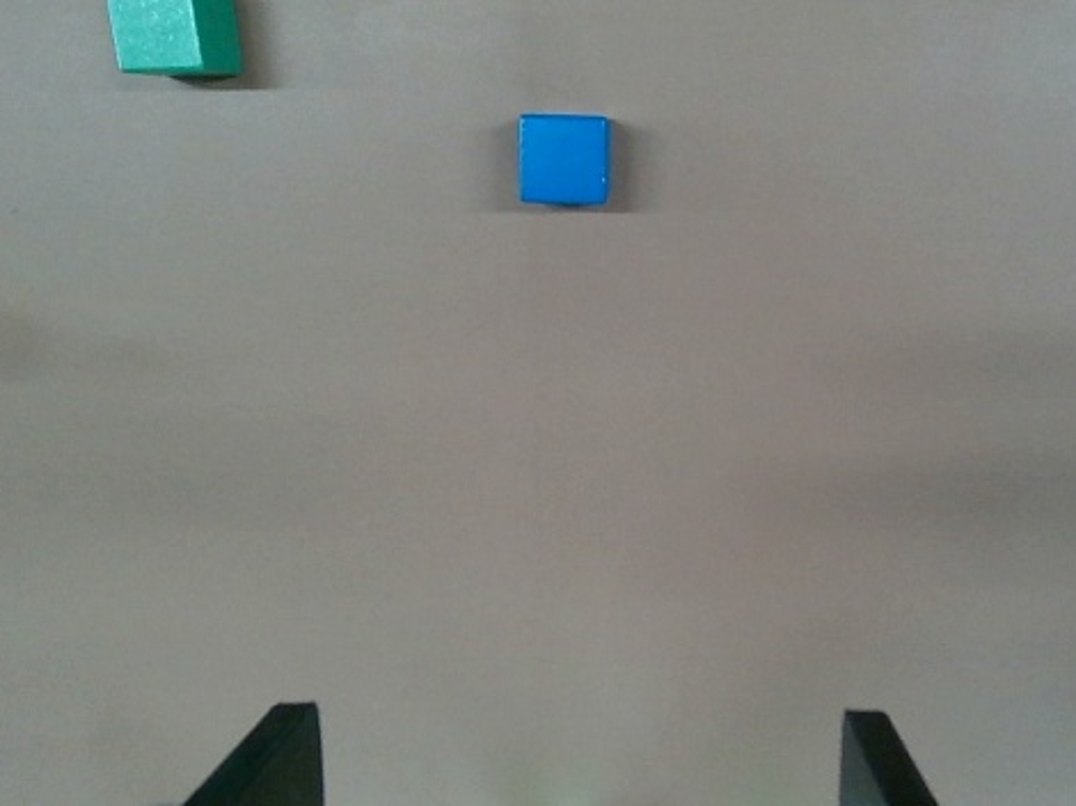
Q1. Which 3D move takes the green cube at pixel x=172, y=24 to the blue block at pixel x=564, y=149, stated as camera left/right, up/down and forward/back distances?
A1. right 216 millimeters, down 65 millimeters, forward 22 millimeters

Q2. With an aperture of 20 millimeters, is the gripper too narrow for the blue block at pixel x=564, y=149? Yes or no?
A2. yes

